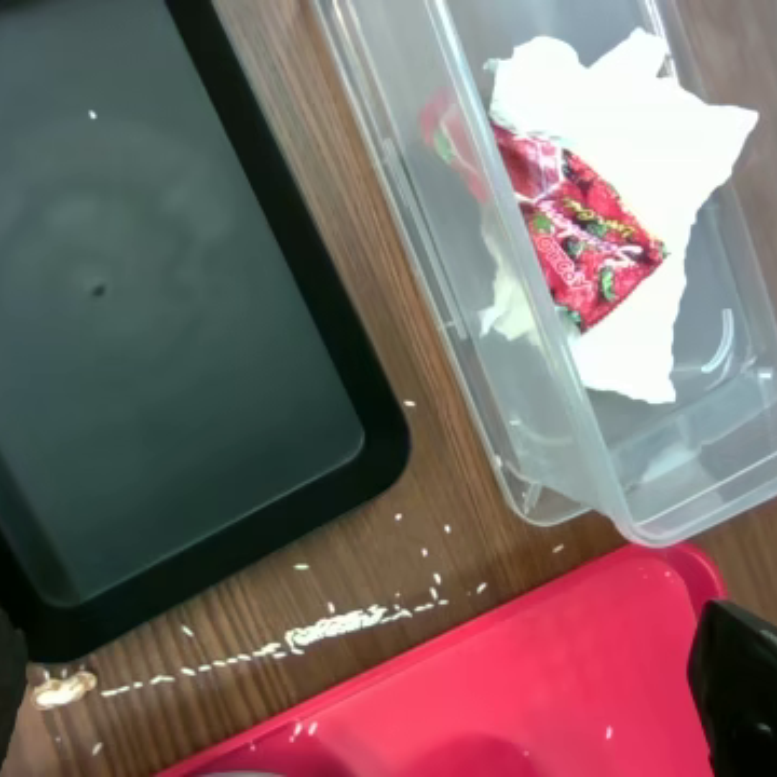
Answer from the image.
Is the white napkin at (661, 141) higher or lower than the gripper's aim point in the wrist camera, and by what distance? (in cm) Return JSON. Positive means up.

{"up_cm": 3.2}

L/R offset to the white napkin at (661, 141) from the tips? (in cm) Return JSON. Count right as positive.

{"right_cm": 14.8}

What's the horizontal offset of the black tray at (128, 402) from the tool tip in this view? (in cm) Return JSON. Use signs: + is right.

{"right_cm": -10.3}

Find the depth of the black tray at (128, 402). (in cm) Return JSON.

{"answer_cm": 31.6}

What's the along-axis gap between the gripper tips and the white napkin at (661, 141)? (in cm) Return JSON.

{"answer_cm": 28.7}

